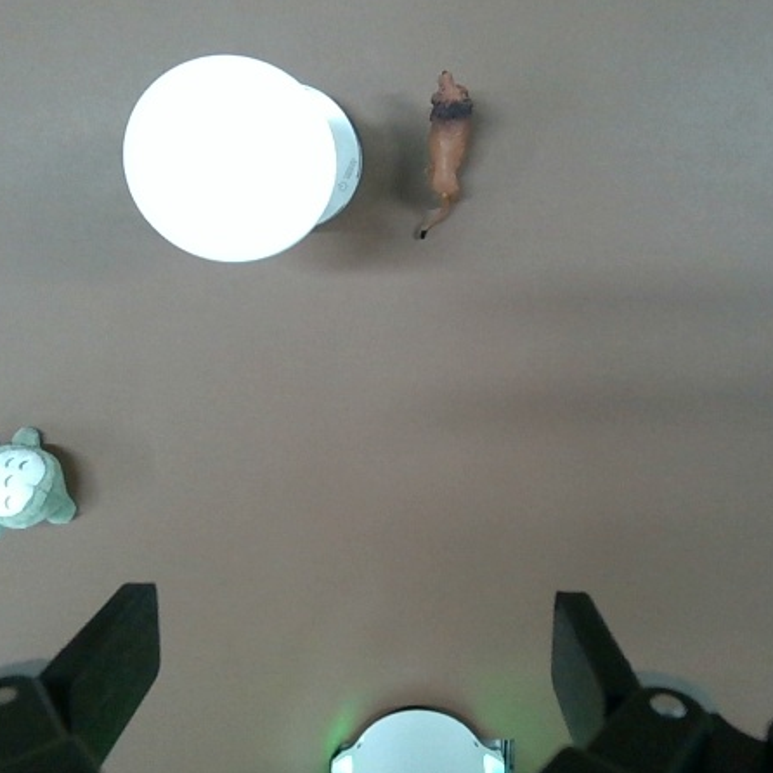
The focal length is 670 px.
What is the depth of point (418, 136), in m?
0.582
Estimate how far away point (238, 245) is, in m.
0.375
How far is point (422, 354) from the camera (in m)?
0.628
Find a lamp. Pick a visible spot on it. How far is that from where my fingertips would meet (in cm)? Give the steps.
Where the fingertips would meet: pixel (356, 628), depth ≈ 16.4 cm
Lamp: pixel (241, 155), depth ≈ 36.9 cm
Forward = object depth − fingertip depth = 36.9 − 16.4 = 20.5 cm
Right of the fingertips ≈ -7.6 cm
Down from the fingertips ≈ -18.3 cm
Distance = √(forward² + right² + down²) = √(20.5² + (-7.6)² + (-18.3)²) = 28.5 cm
